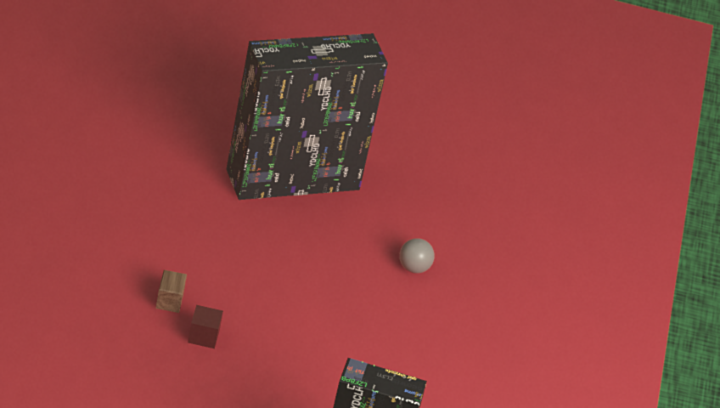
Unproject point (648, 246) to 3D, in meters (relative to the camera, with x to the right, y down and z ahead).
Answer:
(0.365, 0.054, 3.327)

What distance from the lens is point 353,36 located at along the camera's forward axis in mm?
3208

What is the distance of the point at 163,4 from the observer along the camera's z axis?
3533 mm

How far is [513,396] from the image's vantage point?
10.117 ft

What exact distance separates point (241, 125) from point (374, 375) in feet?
1.734

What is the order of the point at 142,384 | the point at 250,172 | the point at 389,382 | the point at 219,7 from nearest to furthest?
the point at 389,382
the point at 142,384
the point at 250,172
the point at 219,7

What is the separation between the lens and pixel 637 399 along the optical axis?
10.219ft

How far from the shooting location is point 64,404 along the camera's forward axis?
295.3cm

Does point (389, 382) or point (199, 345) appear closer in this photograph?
point (389, 382)

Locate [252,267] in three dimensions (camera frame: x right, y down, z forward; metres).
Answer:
(-0.130, 0.076, 3.175)

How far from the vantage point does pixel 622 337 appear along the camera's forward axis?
3.193 metres

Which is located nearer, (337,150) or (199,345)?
(199,345)

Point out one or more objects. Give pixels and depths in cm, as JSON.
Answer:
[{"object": "box", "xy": [306, 115], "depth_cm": 319.8}, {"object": "ball", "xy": [416, 256], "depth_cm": 318.7}]

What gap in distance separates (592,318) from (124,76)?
2.270ft

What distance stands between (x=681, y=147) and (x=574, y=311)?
38.4 cm

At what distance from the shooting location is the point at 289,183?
326.8 cm

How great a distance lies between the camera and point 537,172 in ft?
11.159

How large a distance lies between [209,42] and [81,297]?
532mm
